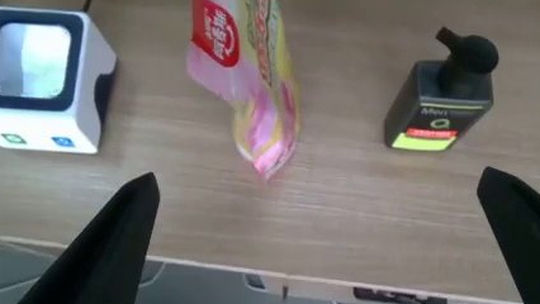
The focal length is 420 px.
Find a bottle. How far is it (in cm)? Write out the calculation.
Location: (436, 99)
Edge pixels: (407, 76), (482, 116)
Apparent size = sqrt((482 - 407)^2 + (116 - 76)^2) = 85 px
Actual size: about 6.7 cm
Depth = focal length * actual size / apparent size = 420 * 6.7 / 85 = 33.1 cm
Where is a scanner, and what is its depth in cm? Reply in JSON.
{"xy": [39, 81], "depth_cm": 35.0}
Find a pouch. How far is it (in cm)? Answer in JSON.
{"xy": [247, 66], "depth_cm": 23.7}
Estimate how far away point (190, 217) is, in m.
0.384
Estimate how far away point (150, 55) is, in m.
0.424
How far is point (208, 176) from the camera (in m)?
0.394
